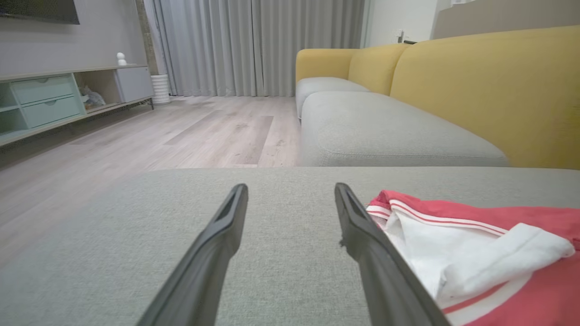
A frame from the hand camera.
Out of the cushion at pixel column 113, row 235 and the wood floor at pixel column 181, row 127, the one further from the camera is the wood floor.
Out of the garment at pixel column 499, row 212 and the point at column 263, row 97, the one further from the camera is the point at column 263, row 97.
Out of the point at column 113, row 107 and the point at column 128, row 196, the one further from the camera is the point at column 113, row 107.
Out of the point at column 209, row 126 and the point at column 343, row 136, the one further from the camera is the point at column 209, row 126.
Out of the point at column 123, row 98 and the point at column 397, row 79, the one further from the camera is the point at column 123, row 98.
